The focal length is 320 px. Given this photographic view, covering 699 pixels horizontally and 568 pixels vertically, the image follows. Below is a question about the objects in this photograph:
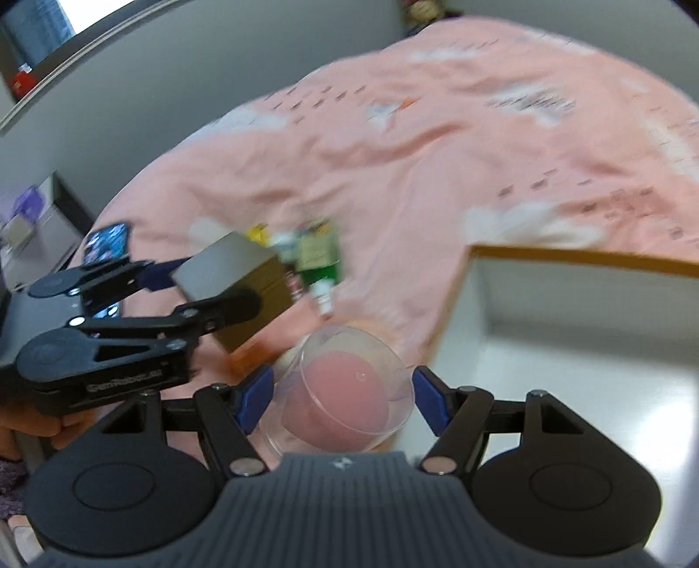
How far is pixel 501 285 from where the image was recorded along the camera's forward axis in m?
0.283

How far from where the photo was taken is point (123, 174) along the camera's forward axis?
40.24 inches

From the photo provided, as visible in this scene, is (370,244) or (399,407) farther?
(370,244)

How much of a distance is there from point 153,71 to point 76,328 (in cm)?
129.7

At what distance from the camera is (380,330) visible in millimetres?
335

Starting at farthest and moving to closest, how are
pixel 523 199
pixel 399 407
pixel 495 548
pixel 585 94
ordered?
pixel 585 94 > pixel 523 199 > pixel 399 407 > pixel 495 548

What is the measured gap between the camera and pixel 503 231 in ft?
1.162

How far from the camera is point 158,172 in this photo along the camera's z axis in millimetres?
352

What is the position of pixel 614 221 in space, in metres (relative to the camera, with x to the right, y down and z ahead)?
(0.346, -0.094, 0.307)

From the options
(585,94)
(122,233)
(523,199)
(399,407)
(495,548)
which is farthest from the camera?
(585,94)

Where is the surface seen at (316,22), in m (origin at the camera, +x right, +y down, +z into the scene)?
(-0.143, -1.364, 1.220)

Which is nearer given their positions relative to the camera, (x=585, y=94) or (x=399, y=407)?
(x=399, y=407)

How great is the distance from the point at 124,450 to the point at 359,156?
456 millimetres

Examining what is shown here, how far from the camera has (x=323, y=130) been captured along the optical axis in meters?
0.464

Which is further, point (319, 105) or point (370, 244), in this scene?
point (319, 105)

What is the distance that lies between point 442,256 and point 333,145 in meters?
0.237

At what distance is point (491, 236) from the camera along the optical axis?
353 mm

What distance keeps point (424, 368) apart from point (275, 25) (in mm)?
1621

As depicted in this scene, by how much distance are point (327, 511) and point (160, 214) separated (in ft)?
1.236

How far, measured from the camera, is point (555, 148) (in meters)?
0.423

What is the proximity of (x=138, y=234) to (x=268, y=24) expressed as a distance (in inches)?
54.00

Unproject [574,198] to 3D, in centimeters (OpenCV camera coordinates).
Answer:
(29.0, -12.2, 32.7)

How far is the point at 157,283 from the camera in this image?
192mm
